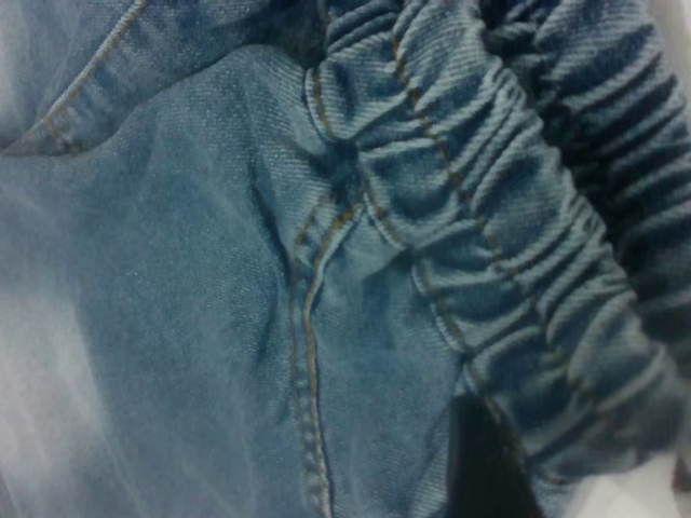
**Question:** What depth would a depth sensor at the camera report for pixel (462, 416)?
A: 33 mm
B: 18 mm
C: 61 mm
D: 114 mm
**Answer:** D

**Question:** Please compute the straight-line distance between pixel (462, 416) and pixel (479, 427).
**Answer:** 5 mm

**Question:** Estimate how far from the lens pixel (479, 427) is.
A: 109 mm
B: 58 mm
**Answer:** A

**Question:** Find the depth of pixel (482, 490).
A: 198 mm
B: 61 mm
C: 134 mm
D: 91 mm
**Answer:** D

